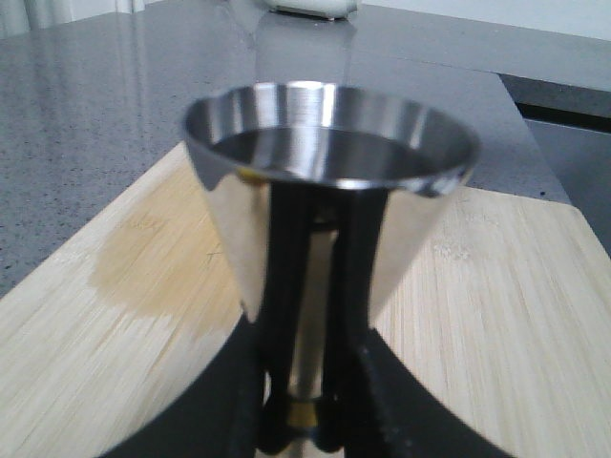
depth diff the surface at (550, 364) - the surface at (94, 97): -25.1 centimetres
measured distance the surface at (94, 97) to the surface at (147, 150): 12.6 centimetres
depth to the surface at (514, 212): 30.0 centimetres
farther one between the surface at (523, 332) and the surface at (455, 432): the surface at (523, 332)
